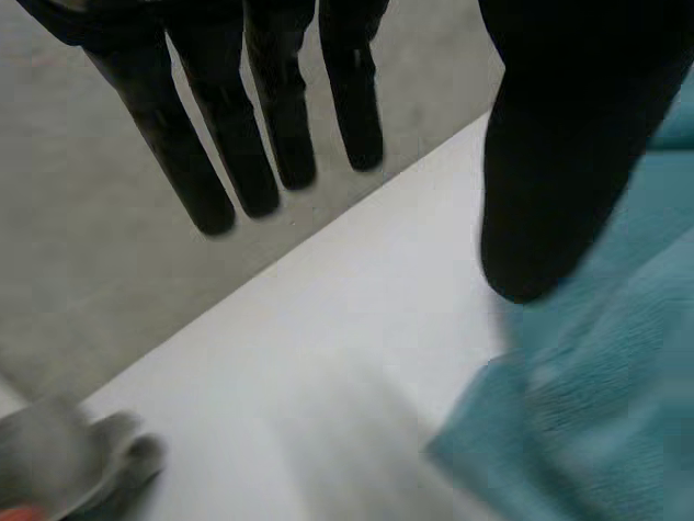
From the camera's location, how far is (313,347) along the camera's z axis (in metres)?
0.447

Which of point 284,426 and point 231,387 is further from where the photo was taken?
point 231,387

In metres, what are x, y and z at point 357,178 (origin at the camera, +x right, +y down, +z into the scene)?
(0.019, -0.146, 0.764)

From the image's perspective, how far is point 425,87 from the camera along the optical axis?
2.552 ft

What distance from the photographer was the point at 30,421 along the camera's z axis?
0.317m

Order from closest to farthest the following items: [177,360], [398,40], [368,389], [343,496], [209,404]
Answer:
[343,496] < [368,389] < [209,404] < [177,360] < [398,40]

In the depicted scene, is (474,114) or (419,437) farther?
(474,114)

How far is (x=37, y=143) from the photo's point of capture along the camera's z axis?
0.571 metres

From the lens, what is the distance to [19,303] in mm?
604

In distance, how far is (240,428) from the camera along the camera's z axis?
0.392 m

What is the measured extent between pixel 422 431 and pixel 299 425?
4.51 inches

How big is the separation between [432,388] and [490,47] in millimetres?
739

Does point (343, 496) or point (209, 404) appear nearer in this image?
point (343, 496)

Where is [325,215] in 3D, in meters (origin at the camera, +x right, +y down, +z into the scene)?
(-0.038, -0.078, 0.754)

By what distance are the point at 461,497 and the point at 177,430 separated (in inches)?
12.57

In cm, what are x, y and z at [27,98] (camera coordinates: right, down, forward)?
(-41.4, -21.1, 55.7)

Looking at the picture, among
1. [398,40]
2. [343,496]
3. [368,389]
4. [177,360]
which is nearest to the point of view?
[343,496]

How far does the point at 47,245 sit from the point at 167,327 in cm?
20.5

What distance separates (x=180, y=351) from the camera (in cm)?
62.2

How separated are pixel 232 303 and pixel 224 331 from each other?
81 millimetres

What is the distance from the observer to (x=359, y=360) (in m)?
0.387

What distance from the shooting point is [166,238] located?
661 mm

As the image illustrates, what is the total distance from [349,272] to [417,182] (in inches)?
9.15
